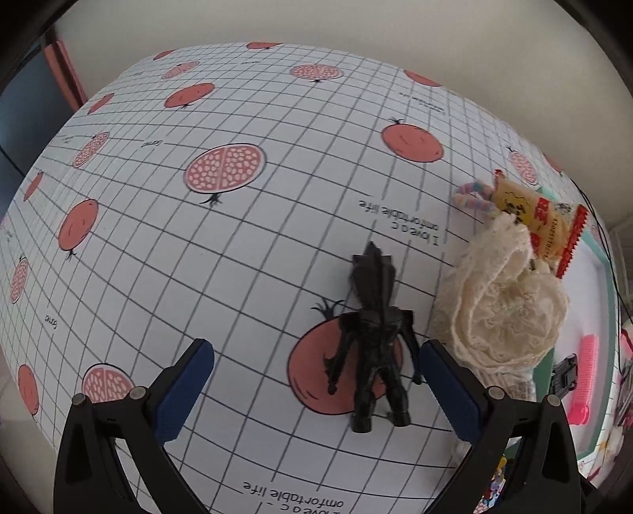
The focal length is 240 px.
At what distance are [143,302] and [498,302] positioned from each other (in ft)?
0.73

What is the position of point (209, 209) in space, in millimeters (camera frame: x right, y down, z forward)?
(-78, -46, 165)

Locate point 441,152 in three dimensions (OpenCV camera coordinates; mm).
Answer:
(130, -123, 205)

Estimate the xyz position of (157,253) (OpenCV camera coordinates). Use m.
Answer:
(-0.116, -0.013, 0.151)

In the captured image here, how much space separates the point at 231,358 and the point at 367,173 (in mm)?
169

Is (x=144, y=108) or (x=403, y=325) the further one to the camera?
(x=144, y=108)

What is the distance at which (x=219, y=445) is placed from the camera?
112 mm

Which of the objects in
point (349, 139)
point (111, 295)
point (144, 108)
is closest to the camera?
point (111, 295)

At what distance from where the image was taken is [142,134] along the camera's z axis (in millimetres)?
198

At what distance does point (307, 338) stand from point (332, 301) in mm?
27

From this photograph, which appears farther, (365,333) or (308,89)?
(308,89)

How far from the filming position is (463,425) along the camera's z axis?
0.06 m

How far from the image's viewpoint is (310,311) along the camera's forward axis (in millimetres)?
144

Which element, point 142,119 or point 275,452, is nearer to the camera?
point 275,452

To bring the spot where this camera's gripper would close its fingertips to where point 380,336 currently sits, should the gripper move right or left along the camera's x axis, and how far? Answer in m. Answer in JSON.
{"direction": "right", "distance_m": 0.033}

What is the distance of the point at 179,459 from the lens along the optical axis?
4.09 inches

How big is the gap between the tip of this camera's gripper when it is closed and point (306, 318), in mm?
15

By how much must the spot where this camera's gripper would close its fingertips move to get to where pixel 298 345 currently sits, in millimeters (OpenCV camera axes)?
(-9, 8, 7)

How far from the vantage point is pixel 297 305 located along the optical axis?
145 mm

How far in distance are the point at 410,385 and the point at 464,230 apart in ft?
0.43

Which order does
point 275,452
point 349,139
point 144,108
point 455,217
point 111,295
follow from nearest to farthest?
point 275,452 < point 111,295 < point 455,217 < point 349,139 < point 144,108

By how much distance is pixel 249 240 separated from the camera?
0.16 m

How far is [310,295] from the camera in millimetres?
148

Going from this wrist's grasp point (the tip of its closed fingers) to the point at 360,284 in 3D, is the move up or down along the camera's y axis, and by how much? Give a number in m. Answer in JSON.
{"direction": "up", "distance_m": 0.027}

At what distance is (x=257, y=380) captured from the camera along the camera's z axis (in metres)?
0.13

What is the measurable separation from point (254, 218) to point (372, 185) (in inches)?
3.70

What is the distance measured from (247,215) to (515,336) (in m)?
0.19
